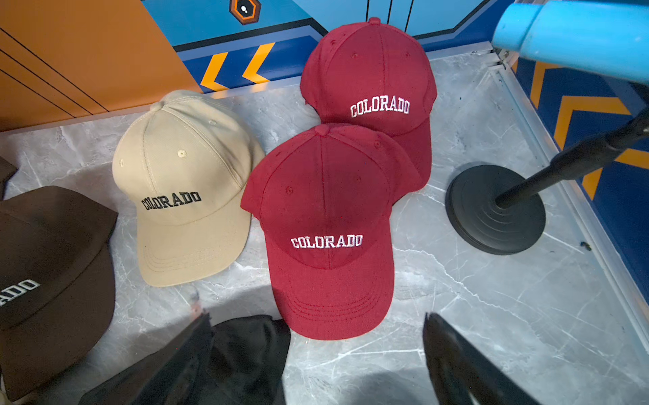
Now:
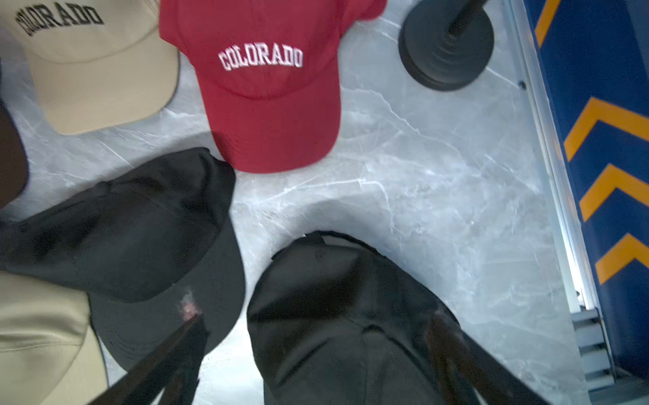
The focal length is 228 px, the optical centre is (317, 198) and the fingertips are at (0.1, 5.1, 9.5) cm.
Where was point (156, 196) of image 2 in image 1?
[223, 381]
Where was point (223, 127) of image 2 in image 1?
[284, 287]
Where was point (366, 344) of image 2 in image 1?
out of view
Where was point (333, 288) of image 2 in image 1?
out of view
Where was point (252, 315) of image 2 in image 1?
out of view
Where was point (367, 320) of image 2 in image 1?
out of view
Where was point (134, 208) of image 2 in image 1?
[202, 395]
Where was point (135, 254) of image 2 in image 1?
out of view
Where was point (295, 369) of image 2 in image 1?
out of view
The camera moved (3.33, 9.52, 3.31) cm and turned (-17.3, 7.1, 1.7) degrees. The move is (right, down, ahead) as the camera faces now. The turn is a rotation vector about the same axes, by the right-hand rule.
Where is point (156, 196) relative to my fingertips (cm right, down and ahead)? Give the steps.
Same point in image 1: (223, 381)
Lens distortion: small, but non-square pixels can throw off triangulation
Estimated depth ≈ 20.4 cm
Right of the camera = (x - centre x) * depth / focal length = (156 - 317) * 20.4 / 228 = -14.4 cm
Down from the camera = (y - centre y) * depth / focal length = (196 - 198) * 20.4 / 228 = -0.2 cm
Offset = (right, down, depth) - fingertips = (-14.4, -0.2, 20.4) - (0.1, 5.1, 9.5) = (-14.5, -5.3, 10.9) cm
Between the fingers? no
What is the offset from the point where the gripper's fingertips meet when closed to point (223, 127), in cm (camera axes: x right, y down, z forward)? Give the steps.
Same point in image 1: (284, 287)
Lens distortion: small, but non-square pixels can throw off triangulation
Estimated depth ≈ 26.8 cm
Right of the camera ≈ -11.0 cm
Down from the camera ≈ -7.8 cm
Offset = (right, down, depth) - fingertips = (-11.0, -7.8, 26.8) - (0.1, 5.1, 9.5) = (-11.1, -12.9, 17.3) cm
Between the fingers? no
